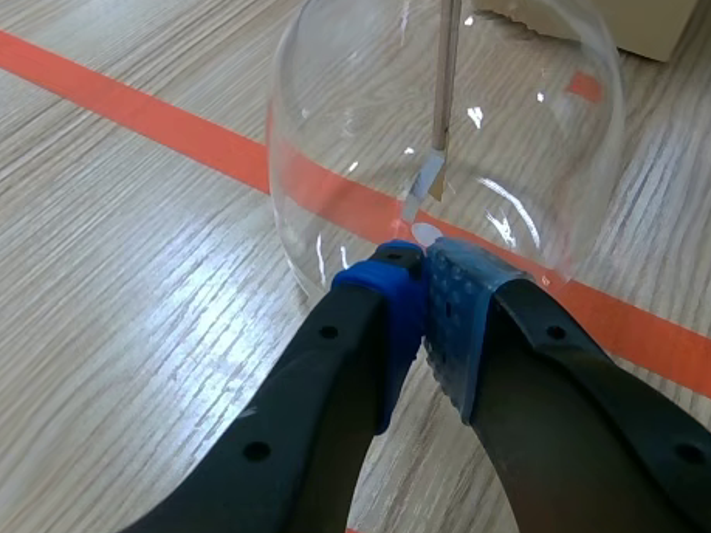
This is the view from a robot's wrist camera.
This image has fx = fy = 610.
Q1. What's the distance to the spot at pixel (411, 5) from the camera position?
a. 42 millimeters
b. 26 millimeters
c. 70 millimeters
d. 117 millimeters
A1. d.

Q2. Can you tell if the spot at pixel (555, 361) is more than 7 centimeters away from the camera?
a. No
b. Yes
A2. b.

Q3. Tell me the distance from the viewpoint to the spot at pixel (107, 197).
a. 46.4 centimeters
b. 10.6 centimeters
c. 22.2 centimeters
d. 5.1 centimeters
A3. c.

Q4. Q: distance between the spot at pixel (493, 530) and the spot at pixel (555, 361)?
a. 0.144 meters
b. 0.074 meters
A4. b.

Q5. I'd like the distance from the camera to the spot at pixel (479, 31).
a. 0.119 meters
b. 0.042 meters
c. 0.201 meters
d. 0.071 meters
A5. a.

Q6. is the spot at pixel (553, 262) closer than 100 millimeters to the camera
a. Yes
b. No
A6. b.

